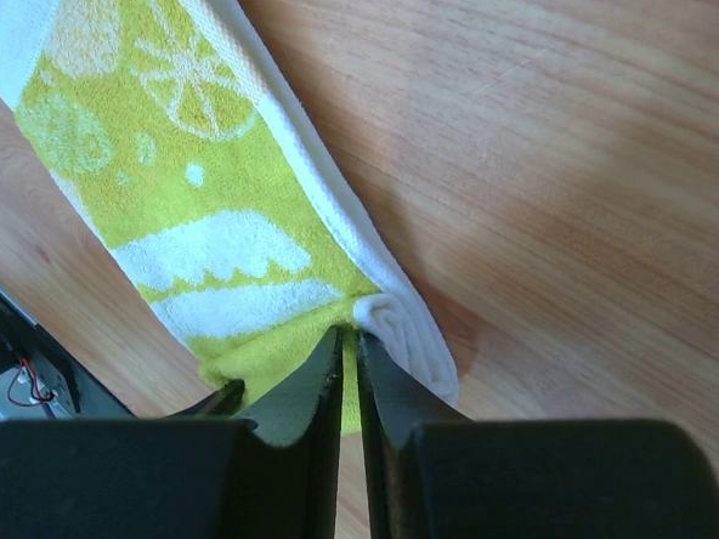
which is deeper point x=569, y=329 or point x=305, y=256 Point x=305, y=256
Point x=197, y=245 closer than 10 inches to the lens? (Y/N) Y
Tell me if point x=157, y=204 is beyond 2.7 inches from the camera. (Y/N) Y
Find the depth of point x=541, y=84. In inches, please. 3.6 inches
Which sits in front relative to the camera, point x=487, y=397 or point x=493, y=63? Point x=493, y=63
Quick check: how far is point x=493, y=63 from point x=157, y=204? In inches, please. 4.8 inches
